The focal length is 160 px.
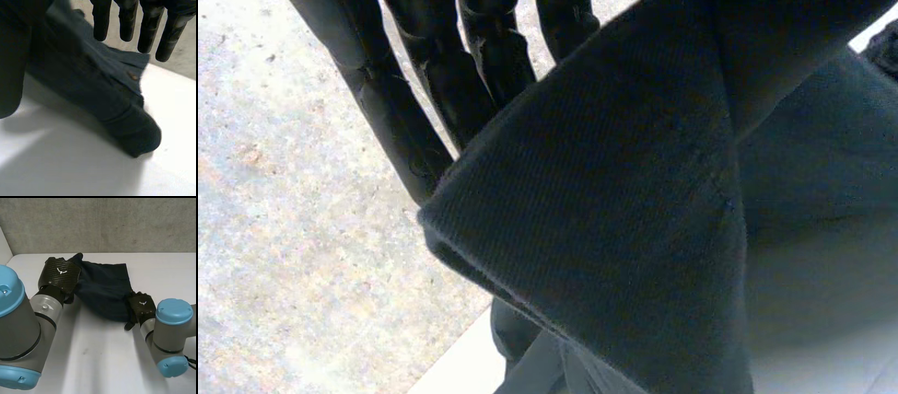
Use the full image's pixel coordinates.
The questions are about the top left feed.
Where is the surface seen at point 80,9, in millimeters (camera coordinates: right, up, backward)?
(-71, 363, -652)

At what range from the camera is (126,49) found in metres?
0.633

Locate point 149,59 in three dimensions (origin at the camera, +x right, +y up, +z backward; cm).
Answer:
(19.1, 14.4, -60.1)

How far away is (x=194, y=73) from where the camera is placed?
0.565 metres

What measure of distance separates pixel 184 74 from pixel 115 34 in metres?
0.297

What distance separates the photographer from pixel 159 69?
0.574 m

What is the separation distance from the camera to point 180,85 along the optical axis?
1.678 ft

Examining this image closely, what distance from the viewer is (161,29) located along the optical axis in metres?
0.565

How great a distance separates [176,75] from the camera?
56.8cm

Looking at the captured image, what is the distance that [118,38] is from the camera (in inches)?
24.94

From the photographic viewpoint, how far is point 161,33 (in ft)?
1.865

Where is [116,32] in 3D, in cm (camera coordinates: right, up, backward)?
(7.1, 26.0, -63.1)

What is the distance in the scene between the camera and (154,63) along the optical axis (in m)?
0.605
